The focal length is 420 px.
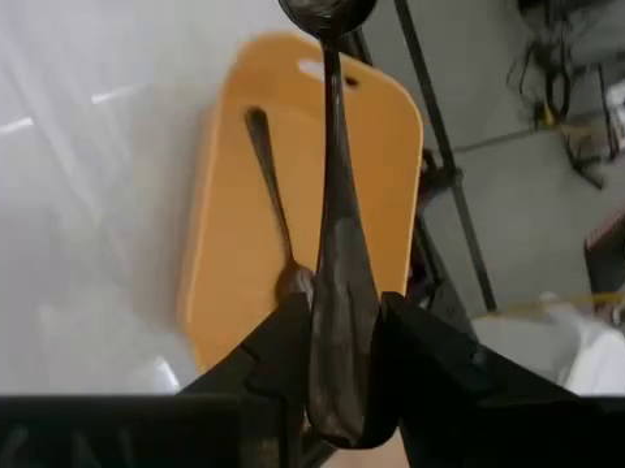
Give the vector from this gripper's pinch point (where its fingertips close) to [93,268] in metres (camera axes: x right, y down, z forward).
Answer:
(-0.138, 0.002, 0.136)

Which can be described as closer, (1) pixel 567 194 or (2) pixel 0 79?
(2) pixel 0 79

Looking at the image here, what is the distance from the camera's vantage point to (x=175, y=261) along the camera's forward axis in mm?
274

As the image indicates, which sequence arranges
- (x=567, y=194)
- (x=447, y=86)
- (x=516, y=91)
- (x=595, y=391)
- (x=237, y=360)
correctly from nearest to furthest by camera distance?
(x=237, y=360) < (x=595, y=391) < (x=447, y=86) < (x=516, y=91) < (x=567, y=194)

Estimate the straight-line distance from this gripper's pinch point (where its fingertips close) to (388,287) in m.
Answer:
0.176

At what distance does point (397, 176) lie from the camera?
0.285 metres

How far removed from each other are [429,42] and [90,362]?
1775mm

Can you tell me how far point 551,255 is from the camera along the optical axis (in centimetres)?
223.3

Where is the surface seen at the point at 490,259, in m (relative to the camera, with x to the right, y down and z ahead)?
(0.799, 0.115, 1.915)

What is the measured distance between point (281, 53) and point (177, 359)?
8.00 inches

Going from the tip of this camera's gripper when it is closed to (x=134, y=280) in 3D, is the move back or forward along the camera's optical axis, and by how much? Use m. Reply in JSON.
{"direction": "forward", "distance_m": 0.150}

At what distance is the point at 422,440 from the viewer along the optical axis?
7.6cm

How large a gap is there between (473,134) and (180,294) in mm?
1838

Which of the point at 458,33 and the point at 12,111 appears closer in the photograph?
the point at 12,111

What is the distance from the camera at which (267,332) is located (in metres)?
0.080

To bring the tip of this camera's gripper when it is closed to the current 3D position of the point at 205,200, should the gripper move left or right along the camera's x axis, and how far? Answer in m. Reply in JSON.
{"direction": "left", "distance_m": 0.068}

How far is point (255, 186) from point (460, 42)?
1.819m

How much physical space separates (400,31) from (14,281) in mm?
1672

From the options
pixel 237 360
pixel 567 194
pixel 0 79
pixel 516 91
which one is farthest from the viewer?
pixel 567 194

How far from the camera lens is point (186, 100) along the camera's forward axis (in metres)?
0.277

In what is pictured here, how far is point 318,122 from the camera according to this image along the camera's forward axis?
0.324 metres

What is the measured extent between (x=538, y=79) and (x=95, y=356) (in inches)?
96.20

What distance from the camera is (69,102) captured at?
9.37 inches

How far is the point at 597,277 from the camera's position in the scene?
2.535 metres

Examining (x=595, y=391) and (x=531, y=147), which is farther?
(x=531, y=147)

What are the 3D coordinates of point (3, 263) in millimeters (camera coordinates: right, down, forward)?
(-167, 16, 220)

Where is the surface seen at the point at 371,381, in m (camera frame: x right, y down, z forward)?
(0.012, 0.030, 0.086)
